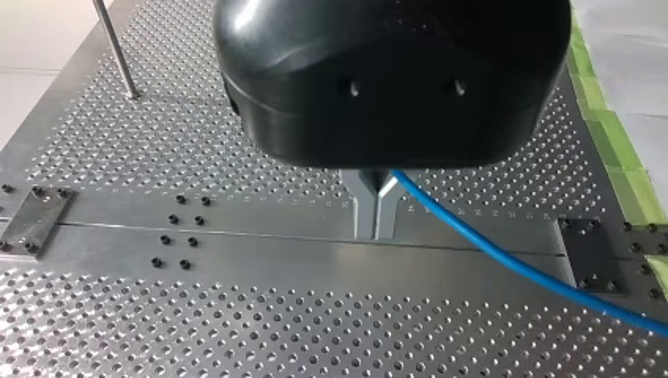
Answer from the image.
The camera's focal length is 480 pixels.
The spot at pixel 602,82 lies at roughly 755mm from the camera.
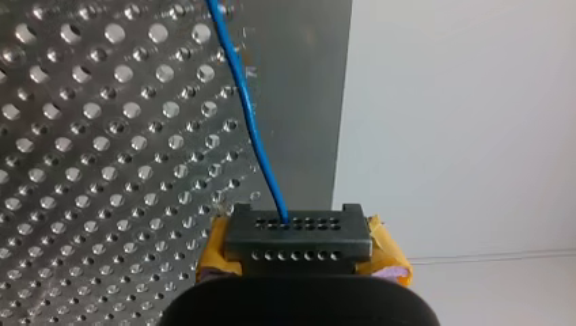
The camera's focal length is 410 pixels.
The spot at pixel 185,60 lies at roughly 204mm from the camera.
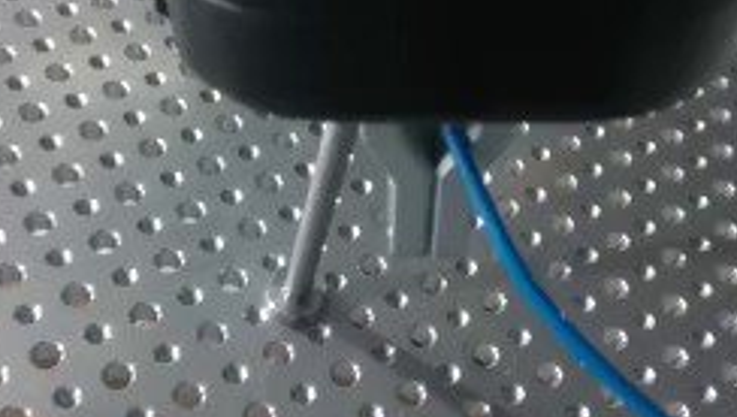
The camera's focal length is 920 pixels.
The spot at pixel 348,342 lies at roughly 273mm from the camera.
